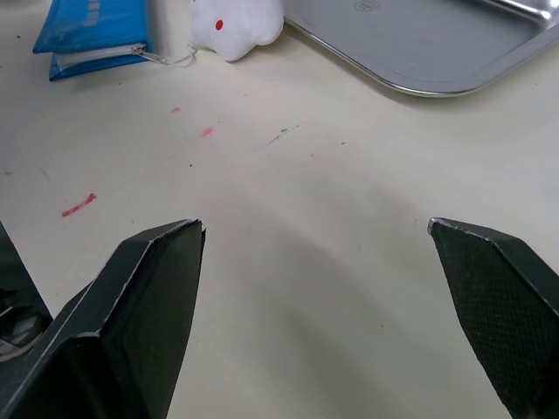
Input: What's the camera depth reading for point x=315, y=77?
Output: 0.255m.
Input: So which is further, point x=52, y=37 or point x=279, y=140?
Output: Point x=52, y=37.
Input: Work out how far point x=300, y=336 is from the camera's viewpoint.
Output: 0.140m.
